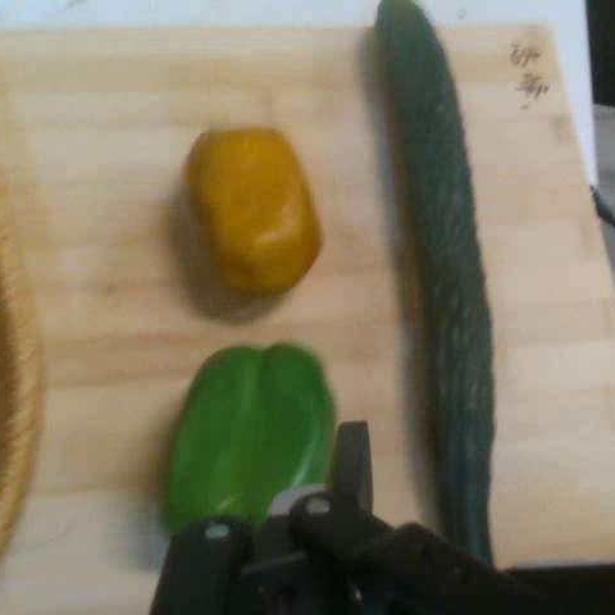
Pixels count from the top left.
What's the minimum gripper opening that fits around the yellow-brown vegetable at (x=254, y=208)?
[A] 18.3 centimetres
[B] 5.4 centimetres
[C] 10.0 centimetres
[B] 5.4 centimetres
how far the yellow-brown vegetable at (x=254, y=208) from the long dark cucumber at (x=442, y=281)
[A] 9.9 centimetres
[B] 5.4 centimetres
[A] 9.9 centimetres
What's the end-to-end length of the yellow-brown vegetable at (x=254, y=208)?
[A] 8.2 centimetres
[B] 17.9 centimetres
[A] 8.2 centimetres
